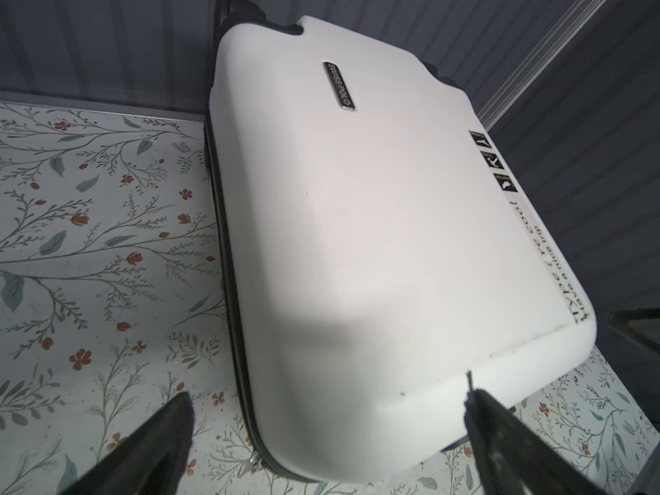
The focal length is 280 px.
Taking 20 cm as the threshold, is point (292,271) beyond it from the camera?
No
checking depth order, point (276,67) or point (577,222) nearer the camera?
point (276,67)
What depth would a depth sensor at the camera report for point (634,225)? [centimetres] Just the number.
55.1
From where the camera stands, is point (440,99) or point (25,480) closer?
point (25,480)
